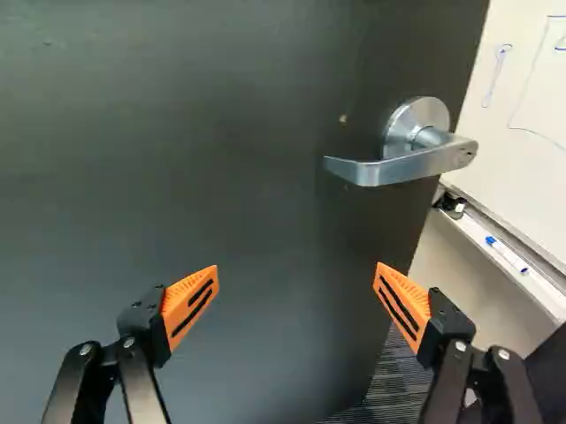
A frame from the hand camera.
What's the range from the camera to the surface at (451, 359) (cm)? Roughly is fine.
9 centimeters

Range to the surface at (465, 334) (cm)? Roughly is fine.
10 centimeters

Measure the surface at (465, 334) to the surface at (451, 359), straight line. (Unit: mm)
15 millimeters

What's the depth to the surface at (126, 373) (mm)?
88 millimeters

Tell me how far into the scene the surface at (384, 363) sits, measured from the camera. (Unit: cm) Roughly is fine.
93 centimeters

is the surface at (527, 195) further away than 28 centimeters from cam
yep

